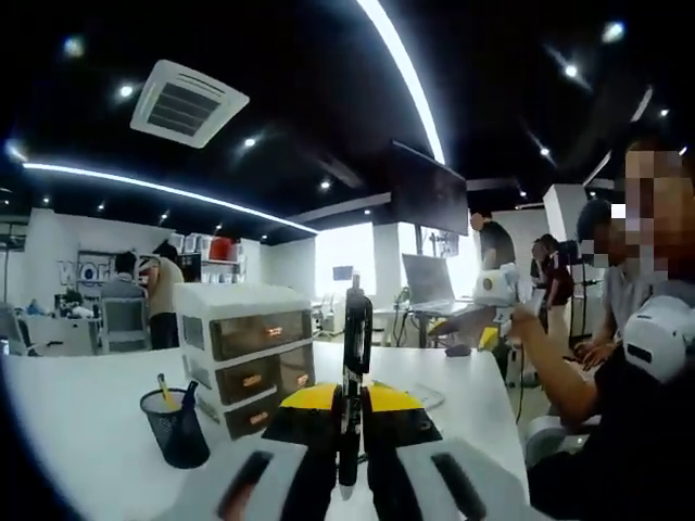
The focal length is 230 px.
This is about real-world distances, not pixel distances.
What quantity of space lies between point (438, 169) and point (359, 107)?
67.28 inches

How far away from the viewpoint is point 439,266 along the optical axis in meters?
1.07

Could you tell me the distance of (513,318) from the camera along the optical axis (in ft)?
1.07

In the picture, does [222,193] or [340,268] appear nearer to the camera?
[222,193]

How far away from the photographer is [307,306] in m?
0.43

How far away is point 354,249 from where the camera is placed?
5308 millimetres

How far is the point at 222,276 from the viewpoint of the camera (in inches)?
190.01

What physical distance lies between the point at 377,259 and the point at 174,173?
4396 millimetres

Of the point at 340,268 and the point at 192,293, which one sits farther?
the point at 340,268

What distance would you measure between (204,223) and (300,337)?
17.619ft

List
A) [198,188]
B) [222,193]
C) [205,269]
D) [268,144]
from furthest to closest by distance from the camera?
[205,269] > [222,193] > [198,188] > [268,144]

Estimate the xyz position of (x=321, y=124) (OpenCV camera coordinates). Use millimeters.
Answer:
(-349, -1794, 2267)

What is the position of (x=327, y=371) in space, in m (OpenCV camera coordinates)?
(-0.069, 0.274, 0.619)

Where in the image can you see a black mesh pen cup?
[175, 427]

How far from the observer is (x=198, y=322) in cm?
27.2

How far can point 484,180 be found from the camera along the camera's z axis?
3.21 meters

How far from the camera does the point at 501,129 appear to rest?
1.98m

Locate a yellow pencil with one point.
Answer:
(164, 391)

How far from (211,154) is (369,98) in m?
2.18
